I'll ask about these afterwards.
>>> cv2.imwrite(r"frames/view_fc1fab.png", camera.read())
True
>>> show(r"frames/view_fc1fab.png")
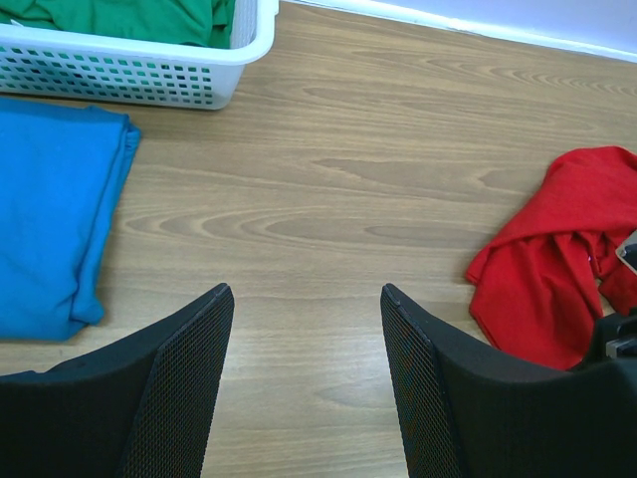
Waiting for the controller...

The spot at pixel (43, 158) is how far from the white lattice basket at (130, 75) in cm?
9.9
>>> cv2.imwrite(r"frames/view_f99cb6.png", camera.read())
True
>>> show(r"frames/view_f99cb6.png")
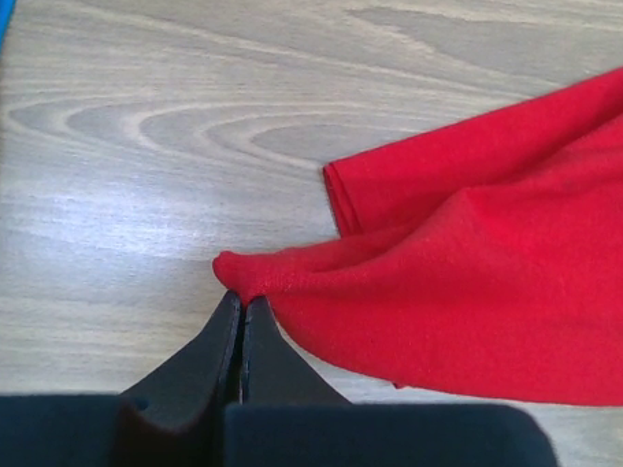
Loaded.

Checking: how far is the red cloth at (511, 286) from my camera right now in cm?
29.1
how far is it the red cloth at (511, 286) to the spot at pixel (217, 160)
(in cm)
16.8
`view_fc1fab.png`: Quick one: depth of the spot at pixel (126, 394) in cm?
7.0
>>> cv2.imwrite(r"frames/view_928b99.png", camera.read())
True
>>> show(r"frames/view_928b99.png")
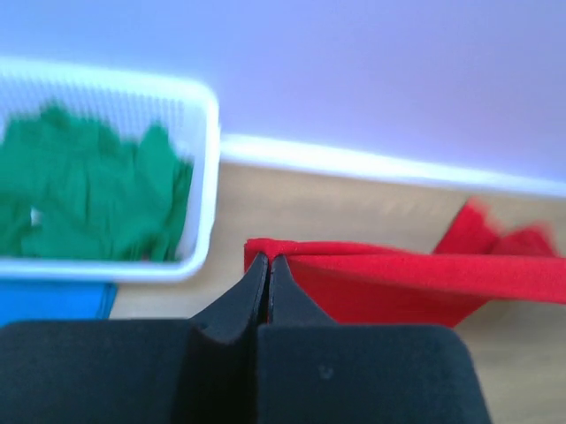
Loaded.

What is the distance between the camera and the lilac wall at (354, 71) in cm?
44.1
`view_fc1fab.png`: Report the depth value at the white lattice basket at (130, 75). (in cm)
32.1
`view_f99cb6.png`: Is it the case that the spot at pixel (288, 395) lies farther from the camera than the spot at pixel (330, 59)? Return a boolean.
False
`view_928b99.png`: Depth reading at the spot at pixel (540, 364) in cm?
54.4
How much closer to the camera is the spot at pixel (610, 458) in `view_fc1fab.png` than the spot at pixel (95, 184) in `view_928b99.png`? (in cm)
44.0
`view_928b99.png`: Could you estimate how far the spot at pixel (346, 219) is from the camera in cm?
56.8
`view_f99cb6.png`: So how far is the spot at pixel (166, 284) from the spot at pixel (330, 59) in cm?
14.6
